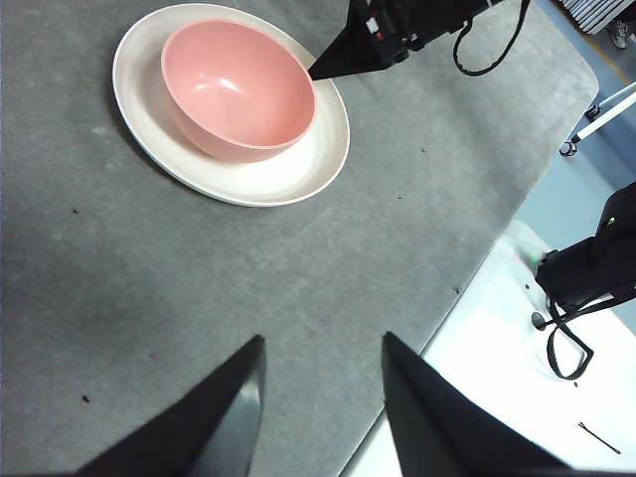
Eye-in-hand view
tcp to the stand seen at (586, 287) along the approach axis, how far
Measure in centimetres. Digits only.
31.7
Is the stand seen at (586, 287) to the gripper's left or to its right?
right
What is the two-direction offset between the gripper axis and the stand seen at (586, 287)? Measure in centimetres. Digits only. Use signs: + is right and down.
[26.9, 14.0]
